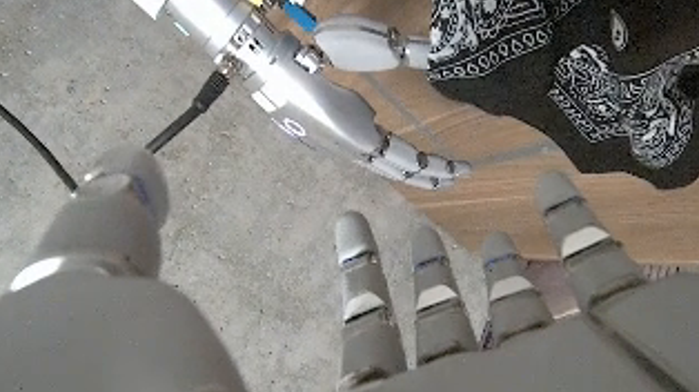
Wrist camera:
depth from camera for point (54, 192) Approximately 74.6 cm.
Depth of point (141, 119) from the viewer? Somewhere near 79.6 cm.
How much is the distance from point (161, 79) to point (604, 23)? Roughly 68.9 cm in a straight line.
